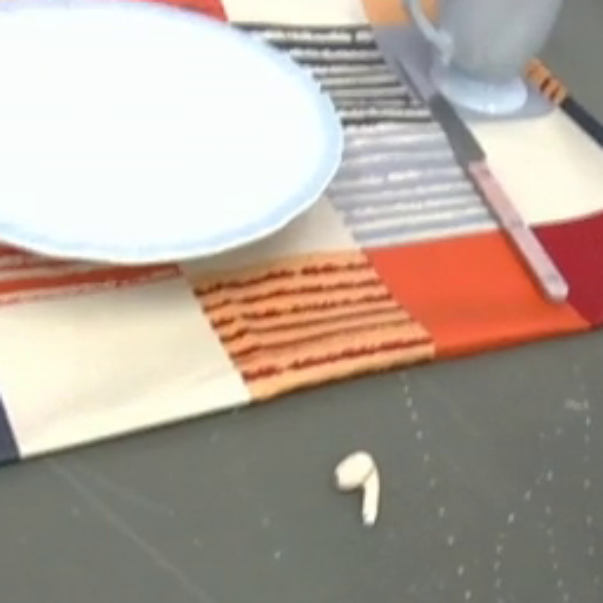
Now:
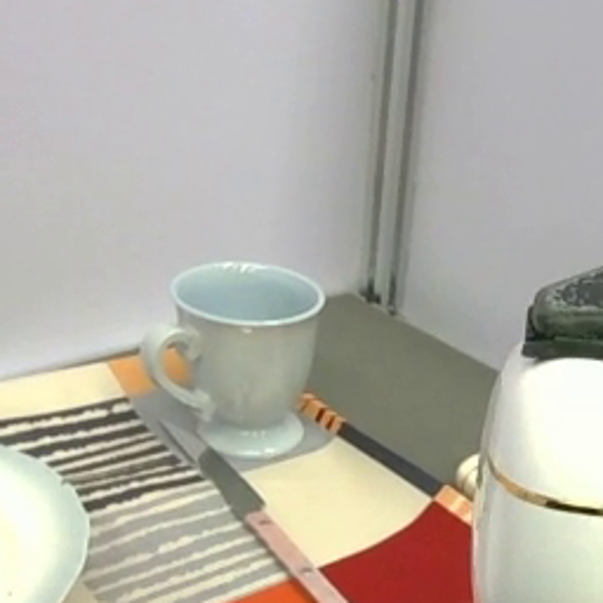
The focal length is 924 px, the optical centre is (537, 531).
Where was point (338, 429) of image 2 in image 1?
[560, 101]
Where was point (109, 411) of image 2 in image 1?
[353, 36]
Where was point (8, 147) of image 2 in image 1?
out of view
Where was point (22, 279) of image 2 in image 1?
out of view
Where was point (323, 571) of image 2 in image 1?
[533, 229]
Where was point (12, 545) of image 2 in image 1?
[274, 139]
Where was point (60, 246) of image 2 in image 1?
out of view
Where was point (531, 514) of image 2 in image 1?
moved
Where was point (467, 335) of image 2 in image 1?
out of view
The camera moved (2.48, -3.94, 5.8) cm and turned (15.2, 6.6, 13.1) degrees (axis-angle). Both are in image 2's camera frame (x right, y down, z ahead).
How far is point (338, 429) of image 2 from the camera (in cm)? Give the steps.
Same point in image 1: (560, 101)
Lens distortion: small
With the camera's turn undone = (560, 101) rotated by (-15.2, -6.6, -13.1) degrees = (391, 385)
Disparity in x = 391 - 338 = 53 px
Pixels from centre = 391 - 537 = -146 px
Depth = (focal length * move right - pixels from centre * move ahead) / disparity = (924 * 2.48 - (-146) * 5.8) / 53 = (2291.52 - (-846.8)) / 53 = 3138.32 / 53 = 59.2 cm
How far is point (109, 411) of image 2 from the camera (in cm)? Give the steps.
Same point in image 1: (353, 36)
Lens distortion: small
With the camera's turn undone = (353, 36) rotated by (-15.2, -6.6, -13.1) degrees = (186, 366)
Disparity in x = 186 - 109 = 77 px
Pixels from centre = 186 - 537 = -351 px
Depth = (focal length * move right - pixels from centre * move ahead) / disparity = (924 * 2.48 - (-351) * 5.8) / 77 = (2291.52 - (-2035.8)) / 77 = 4327.32 / 77 = 56.2 cm
